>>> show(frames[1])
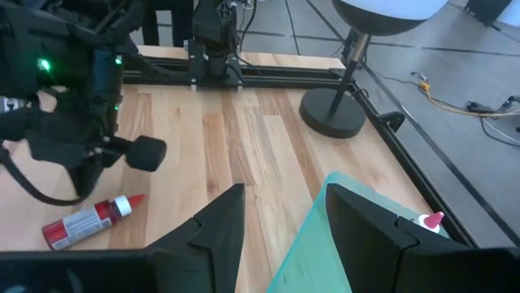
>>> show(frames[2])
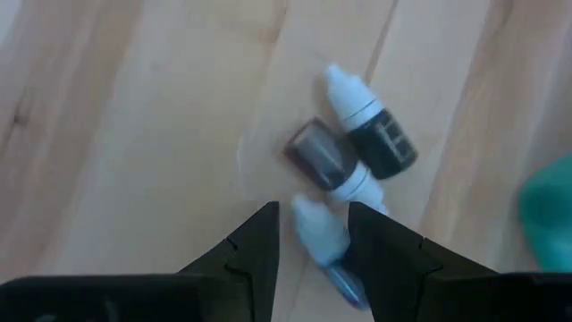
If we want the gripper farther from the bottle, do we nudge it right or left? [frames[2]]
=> left
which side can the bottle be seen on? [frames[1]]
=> left
